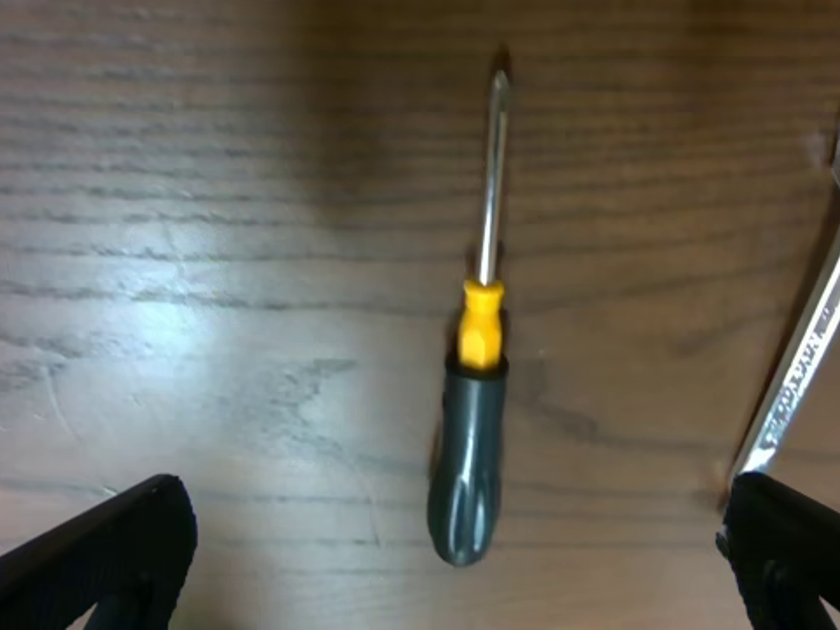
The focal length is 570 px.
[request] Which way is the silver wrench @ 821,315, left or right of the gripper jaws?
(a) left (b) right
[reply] (b) right
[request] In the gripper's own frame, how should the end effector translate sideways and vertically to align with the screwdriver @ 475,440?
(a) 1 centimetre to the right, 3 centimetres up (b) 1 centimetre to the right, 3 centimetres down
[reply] (b) 1 centimetre to the right, 3 centimetres down
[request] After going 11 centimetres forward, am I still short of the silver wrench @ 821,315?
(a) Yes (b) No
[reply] (b) No
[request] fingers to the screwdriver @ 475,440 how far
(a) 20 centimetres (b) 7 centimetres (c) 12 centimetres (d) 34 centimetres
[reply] (b) 7 centimetres
